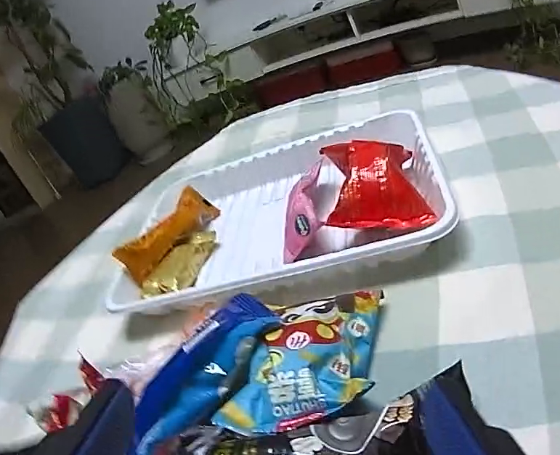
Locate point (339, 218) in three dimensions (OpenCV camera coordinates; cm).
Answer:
(4.1, -0.6, 30.8)

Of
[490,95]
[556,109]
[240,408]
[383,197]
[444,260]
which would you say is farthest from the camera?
[490,95]

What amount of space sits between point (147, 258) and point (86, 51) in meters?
2.57

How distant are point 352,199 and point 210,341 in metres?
0.14

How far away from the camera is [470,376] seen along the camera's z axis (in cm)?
19.5

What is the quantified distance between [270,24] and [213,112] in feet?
1.83

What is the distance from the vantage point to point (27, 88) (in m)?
2.58

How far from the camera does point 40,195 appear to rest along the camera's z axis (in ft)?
9.56

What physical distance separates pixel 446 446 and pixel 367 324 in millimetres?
147

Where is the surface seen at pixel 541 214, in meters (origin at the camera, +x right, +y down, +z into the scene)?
(0.172, -0.012, 0.259)

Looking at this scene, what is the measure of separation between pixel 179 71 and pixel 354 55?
90.8cm

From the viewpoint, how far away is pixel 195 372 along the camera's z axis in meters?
0.23

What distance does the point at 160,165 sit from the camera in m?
2.39

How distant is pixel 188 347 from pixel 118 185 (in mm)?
2436

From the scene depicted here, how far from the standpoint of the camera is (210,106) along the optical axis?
225.4cm

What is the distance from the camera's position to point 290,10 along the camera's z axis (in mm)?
2195

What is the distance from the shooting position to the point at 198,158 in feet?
1.98

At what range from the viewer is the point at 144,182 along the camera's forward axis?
90.54 inches

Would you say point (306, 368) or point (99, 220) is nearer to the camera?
point (306, 368)

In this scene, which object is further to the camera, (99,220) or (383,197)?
(99,220)

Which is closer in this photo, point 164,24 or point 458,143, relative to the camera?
point 458,143

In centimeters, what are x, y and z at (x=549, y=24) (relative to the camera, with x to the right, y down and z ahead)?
(122.3, -95.9, 161.9)

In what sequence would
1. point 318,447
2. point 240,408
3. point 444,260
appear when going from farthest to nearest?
point 444,260 → point 240,408 → point 318,447
